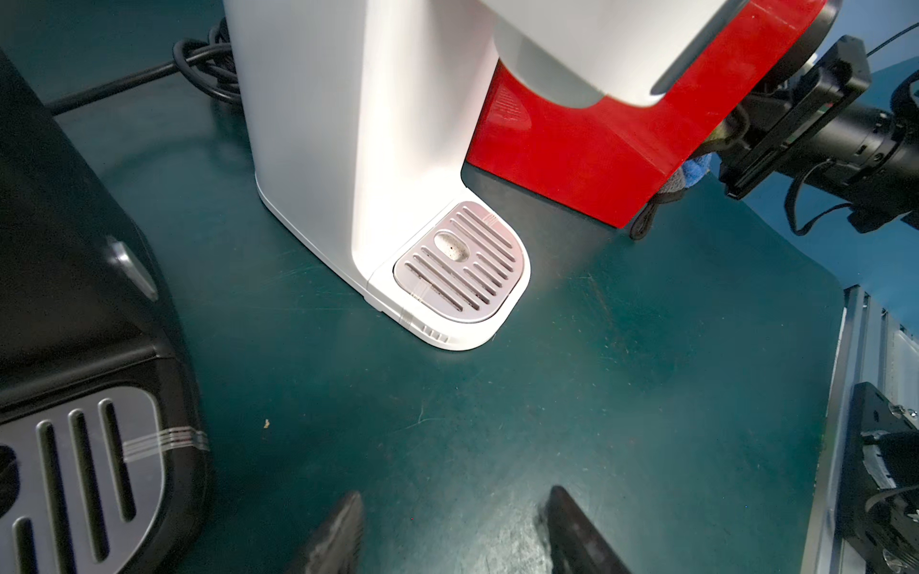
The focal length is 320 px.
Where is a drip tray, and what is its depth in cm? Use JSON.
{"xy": [461, 270], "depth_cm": 21.2}
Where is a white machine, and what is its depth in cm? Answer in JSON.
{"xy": [365, 78], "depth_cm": 11.7}
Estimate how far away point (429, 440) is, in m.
0.18
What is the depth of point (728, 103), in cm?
21.8
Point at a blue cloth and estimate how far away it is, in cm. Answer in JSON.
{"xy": [690, 172], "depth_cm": 31.6}
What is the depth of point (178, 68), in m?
0.20
